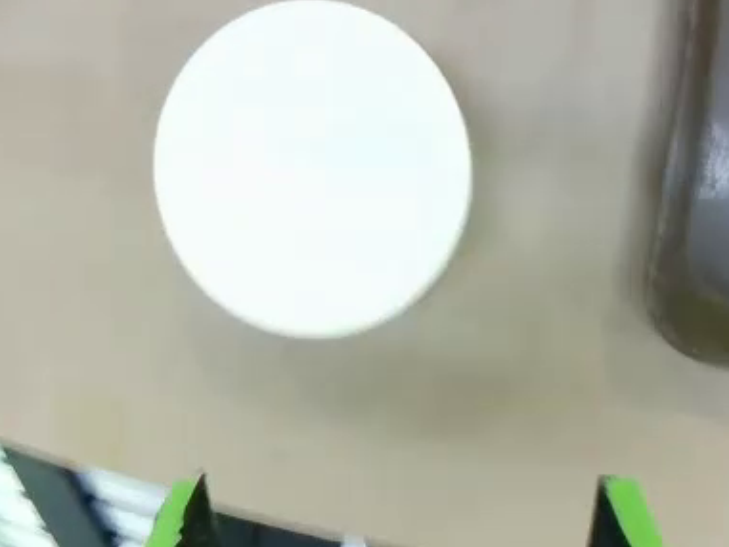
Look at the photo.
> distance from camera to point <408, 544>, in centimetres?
Depth: 30.9 cm.
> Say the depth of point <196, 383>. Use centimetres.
About 31.6 cm from the camera.
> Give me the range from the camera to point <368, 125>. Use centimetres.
Close to 22.7 cm.
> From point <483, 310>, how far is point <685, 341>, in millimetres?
About 83 mm, straight-line.
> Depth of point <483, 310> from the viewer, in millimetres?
Around 281 mm.
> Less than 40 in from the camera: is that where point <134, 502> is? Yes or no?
yes
